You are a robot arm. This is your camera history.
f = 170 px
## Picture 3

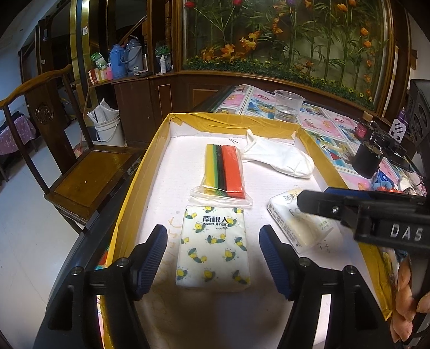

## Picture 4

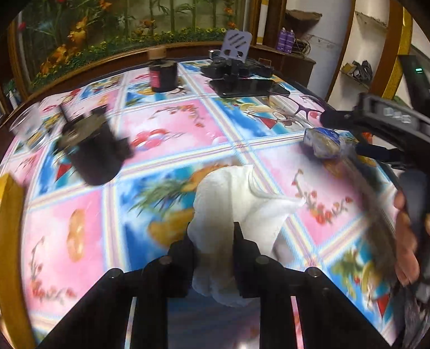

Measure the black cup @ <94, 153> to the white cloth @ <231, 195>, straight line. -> 12.6 cm
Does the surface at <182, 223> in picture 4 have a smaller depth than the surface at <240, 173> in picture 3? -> yes
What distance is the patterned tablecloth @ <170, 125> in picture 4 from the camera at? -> 22.1 cm
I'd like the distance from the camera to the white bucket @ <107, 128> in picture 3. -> 147.0 cm
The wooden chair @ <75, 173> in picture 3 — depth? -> 62.8 cm
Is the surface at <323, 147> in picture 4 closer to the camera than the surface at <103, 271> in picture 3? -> no
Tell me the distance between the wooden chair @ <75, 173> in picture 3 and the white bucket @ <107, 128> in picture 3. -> 105.3 cm
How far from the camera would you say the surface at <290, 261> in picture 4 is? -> 11.8 cm
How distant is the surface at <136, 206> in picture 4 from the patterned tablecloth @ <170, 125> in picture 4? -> 12.4 cm
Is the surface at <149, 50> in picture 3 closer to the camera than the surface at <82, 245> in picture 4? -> no
